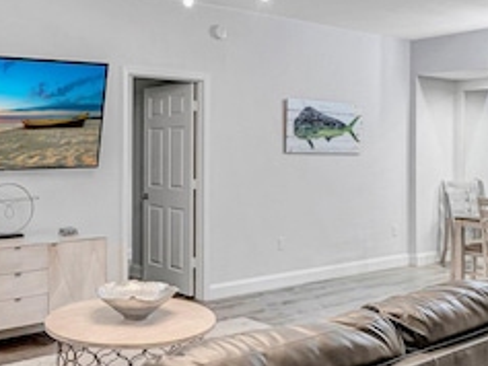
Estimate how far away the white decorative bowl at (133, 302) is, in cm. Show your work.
Edges: (97, 291), (178, 291)
True span ≈ 39.9 cm
Span in the image = 178 − 97 = 81 px
Focal length ≈ 660 px
Distance = focal length × true span ÷ span in the image = 660 × 39.9 ÷ 81 = 325.1 cm
